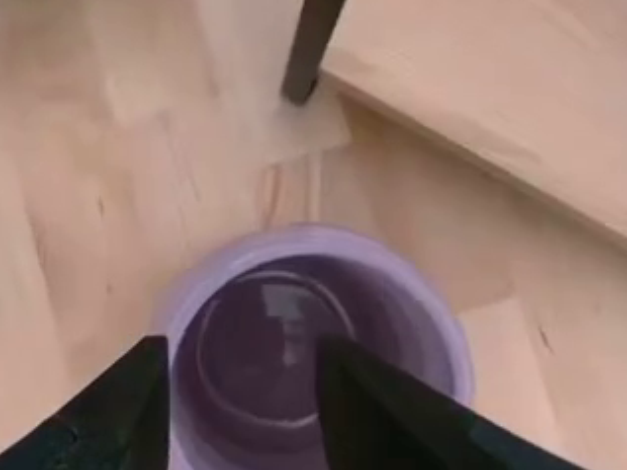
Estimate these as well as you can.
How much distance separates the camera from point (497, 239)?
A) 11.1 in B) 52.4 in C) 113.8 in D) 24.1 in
A
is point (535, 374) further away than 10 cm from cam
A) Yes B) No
A
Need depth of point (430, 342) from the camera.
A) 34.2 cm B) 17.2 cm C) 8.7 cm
B
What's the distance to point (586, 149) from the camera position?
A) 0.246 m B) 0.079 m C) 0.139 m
A
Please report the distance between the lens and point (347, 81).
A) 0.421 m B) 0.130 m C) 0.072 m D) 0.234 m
D
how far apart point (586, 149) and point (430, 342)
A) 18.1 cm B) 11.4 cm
B
